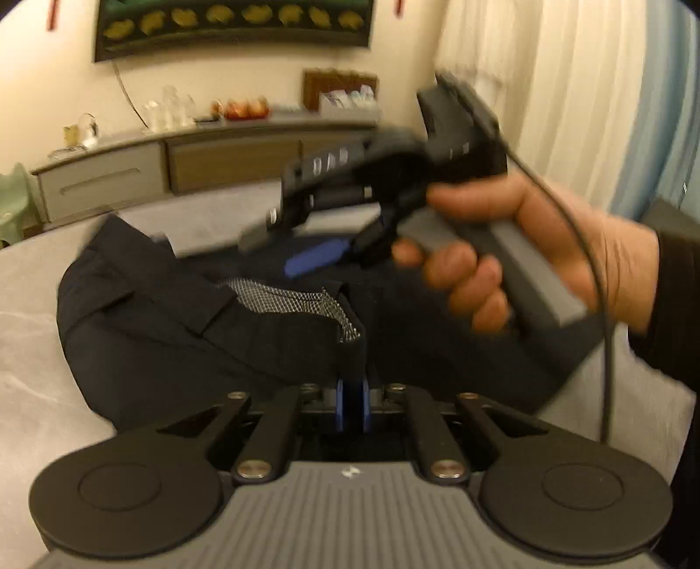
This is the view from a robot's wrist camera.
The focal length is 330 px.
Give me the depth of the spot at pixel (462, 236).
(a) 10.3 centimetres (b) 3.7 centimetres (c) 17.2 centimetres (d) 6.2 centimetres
c
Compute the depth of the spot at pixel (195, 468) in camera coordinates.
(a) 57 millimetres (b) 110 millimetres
a
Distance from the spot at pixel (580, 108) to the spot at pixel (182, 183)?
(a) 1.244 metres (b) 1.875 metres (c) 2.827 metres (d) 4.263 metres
b
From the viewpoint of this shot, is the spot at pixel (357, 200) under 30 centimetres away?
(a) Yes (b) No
a
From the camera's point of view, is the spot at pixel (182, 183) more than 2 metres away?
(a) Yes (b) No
b
